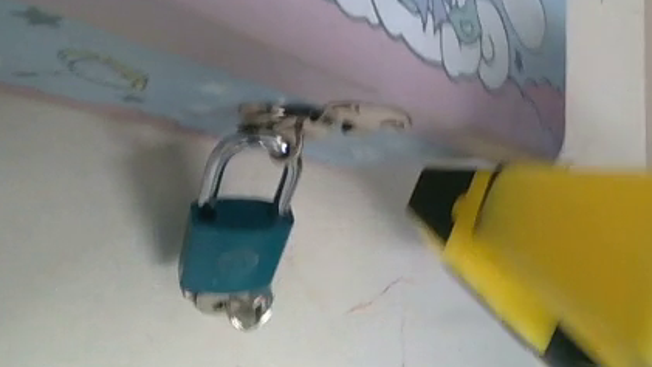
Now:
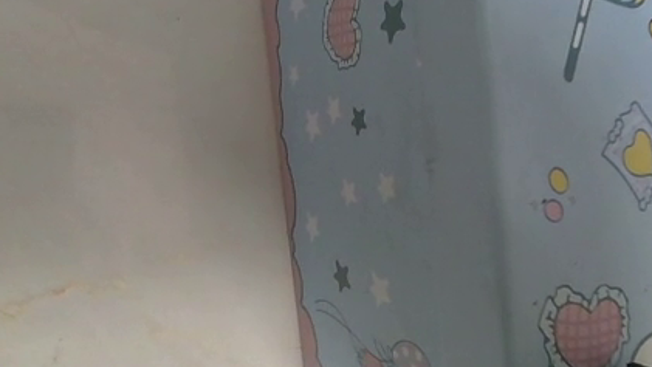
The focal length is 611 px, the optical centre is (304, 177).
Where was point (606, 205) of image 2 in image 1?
out of view
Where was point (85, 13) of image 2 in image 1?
out of view
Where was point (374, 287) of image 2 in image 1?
out of view
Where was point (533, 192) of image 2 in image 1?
out of view
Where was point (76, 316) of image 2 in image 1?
out of view
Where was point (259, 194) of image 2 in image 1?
out of view
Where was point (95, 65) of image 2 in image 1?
out of view
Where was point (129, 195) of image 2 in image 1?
out of view
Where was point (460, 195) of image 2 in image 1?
out of view
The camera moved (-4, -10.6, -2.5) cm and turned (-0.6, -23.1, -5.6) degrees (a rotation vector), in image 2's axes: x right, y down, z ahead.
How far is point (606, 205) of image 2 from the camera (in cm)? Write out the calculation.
Match in image 1: out of view, so can't triangulate
Depth ≈ 8.8 cm
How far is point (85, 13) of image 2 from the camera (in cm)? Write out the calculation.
Match in image 1: out of view, so can't triangulate
Depth ≈ 12.7 cm
